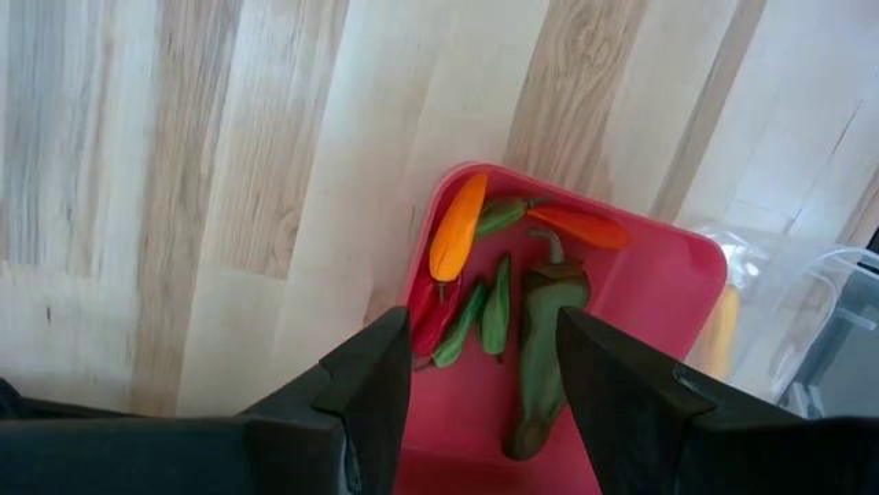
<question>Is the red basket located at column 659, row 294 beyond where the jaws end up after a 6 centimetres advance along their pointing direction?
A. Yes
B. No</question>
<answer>A.</answer>
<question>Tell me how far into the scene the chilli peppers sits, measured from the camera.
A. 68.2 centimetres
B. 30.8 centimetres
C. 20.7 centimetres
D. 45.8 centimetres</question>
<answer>C.</answer>
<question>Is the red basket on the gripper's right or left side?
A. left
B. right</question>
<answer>B.</answer>
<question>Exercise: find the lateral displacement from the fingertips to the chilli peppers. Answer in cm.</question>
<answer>left by 0.5 centimetres</answer>
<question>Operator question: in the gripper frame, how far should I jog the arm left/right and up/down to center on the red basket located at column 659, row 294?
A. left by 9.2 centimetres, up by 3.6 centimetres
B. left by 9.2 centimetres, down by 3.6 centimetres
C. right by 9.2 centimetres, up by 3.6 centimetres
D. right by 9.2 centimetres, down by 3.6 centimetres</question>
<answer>D.</answer>
